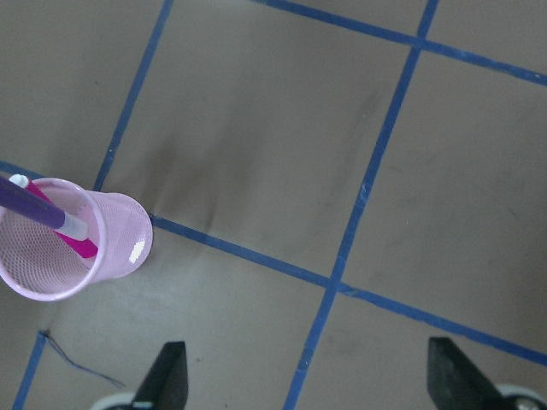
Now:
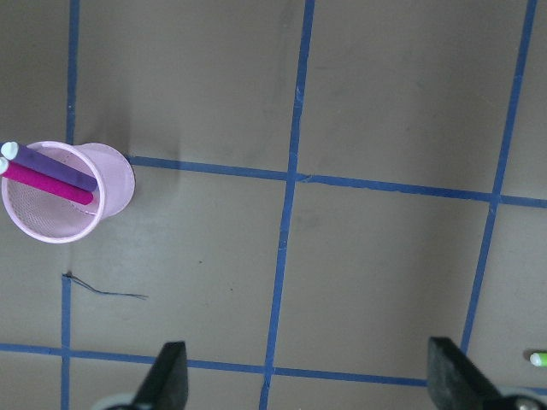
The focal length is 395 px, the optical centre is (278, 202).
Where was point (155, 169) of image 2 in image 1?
[179, 237]
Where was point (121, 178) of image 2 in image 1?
[137, 238]
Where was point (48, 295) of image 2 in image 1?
[16, 351]
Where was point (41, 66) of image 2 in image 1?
[95, 101]
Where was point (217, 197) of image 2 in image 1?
[239, 287]
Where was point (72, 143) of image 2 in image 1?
[99, 188]
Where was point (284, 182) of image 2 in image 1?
[322, 289]
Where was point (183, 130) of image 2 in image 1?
[222, 201]
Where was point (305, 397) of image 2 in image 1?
out of view
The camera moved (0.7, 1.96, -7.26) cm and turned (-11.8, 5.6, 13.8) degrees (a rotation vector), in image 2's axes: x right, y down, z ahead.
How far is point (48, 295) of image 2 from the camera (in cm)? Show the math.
In image 1: (16, 351)
Lens distortion: small
Corrected for the turn = (16, 351) rotated by (11.8, -5.6, -13.8) degrees = (13, 332)
Disparity in y = 332 - 295 = 37 px
Pixels from centre = 332 - 202 = 130 px
Depth = (focal length · move down - pixels from centre · move ahead) / disparity = (395 · 1.96 - 130 · (-7.26)) / 37 = (774.2 - (-943.8)) / 37 = 1718 / 37 = 46.4 cm
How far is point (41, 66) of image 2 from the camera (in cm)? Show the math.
In image 1: (95, 101)
Lens distortion: small
Corrected for the turn = (95, 101) rotated by (11.8, -5.6, -13.8) degrees = (-1, 60)
Disparity in x = -1 - 41 = -42 px
Pixels from centre = -1 - 278 = -279 px
Depth = (focal length · move right - pixels from centre · move ahead) / disparity = (395 · 0.7 - (-279) · (-7.26)) / (-42) = (276.5 - 2025.54) / (-42) = -1749.04 / (-42) = 41.6 cm
